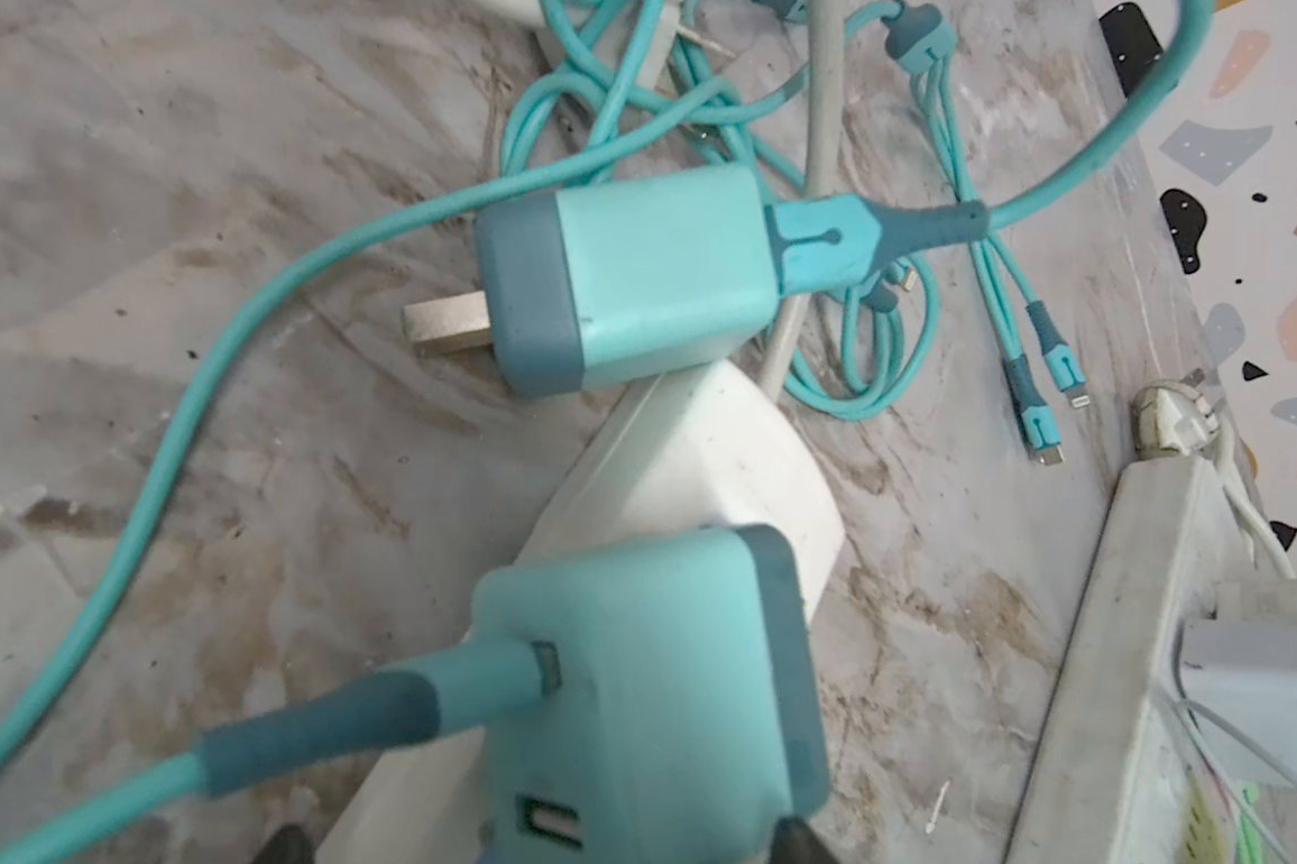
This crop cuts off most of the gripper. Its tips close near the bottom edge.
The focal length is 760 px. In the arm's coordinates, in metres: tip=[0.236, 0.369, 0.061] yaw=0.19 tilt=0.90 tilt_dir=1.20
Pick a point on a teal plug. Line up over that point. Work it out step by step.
Teal plug: pixel (645, 780)
Spot straight below the gripper: (548, 862)
Offset right in the image ≈ 0.005 m
Offset up in the image ≈ 0.010 m
Image right, in the arm's axes = (cos(yaw), sin(yaw)) = (cos(0.19), sin(0.19)) = (0.982, 0.189)
Image up, in the arm's axes = (-sin(yaw), cos(yaw)) = (-0.189, 0.982)
Move = offset right × image right + offset up × image up = 0.005 × (0.982, 0.189) + 0.010 × (-0.189, 0.982) = (0.003, 0.011) m
New position = tip + move = (0.236, 0.369) + (0.003, 0.011) = (0.239, 0.380) m
Distance to move = √(0.003² + 0.011²) = 0.011 m
Lined up already (within 0.02 m)? 0.011 < 0.02, so yes
